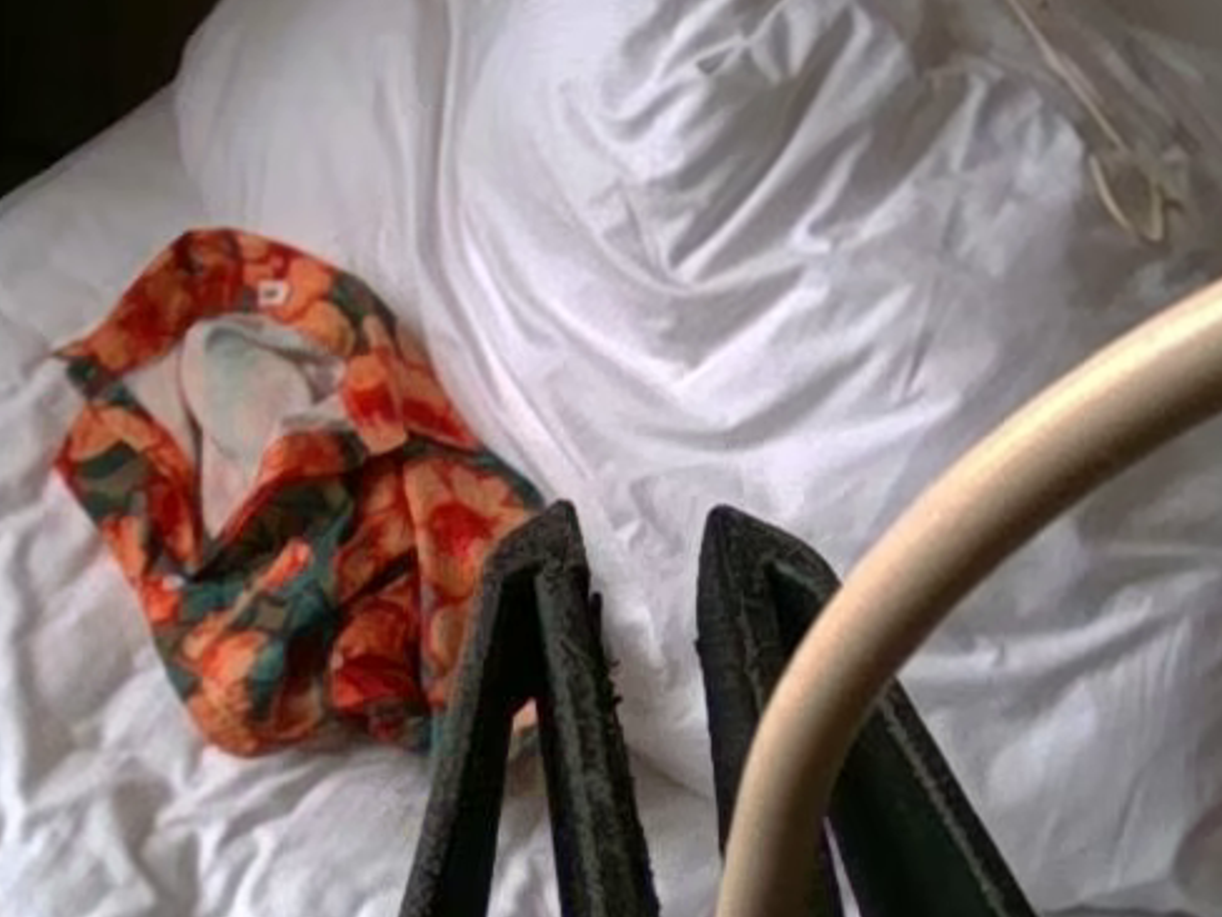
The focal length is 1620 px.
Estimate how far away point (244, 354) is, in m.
1.025
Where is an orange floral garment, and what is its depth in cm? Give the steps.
Pixel: (286, 517)
Opposite edges: (140, 609), (440, 378)
Apparent size = sqrt((440 - 140)^2 + (609 - 378)^2) = 379 px
Real size: about 22.8 cm
Depth = focal length * real size / apparent size = 1620 * 22.8 / 379 = 97.5 cm
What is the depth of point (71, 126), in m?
2.043
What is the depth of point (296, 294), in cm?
103.2
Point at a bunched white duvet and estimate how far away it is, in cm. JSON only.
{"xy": [1153, 635], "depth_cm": 87.4}
